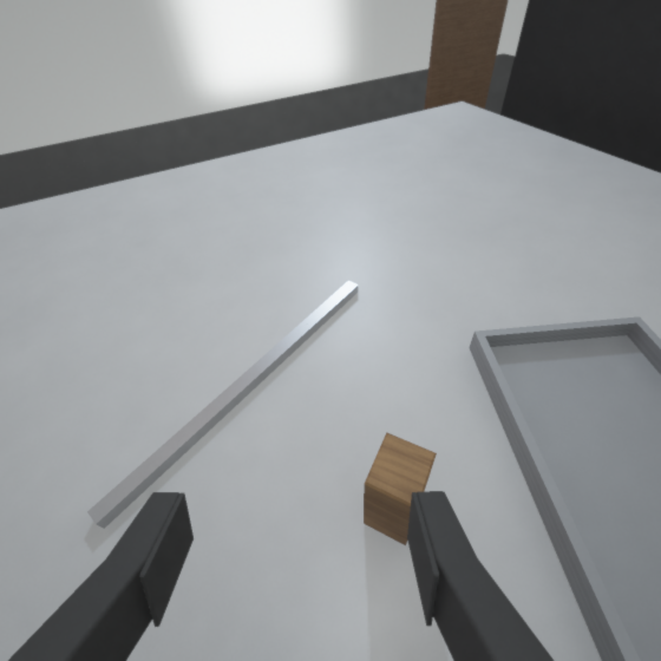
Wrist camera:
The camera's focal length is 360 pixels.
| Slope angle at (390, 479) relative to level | 0 deg |
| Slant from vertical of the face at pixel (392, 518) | 0 deg |
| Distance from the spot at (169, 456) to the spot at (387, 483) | 0.12m |
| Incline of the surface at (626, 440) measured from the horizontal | 0 deg |
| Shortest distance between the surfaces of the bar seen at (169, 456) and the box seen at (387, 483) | 0.09m |
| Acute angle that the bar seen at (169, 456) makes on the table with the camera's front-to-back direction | 43 deg |
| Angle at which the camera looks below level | 47 deg |
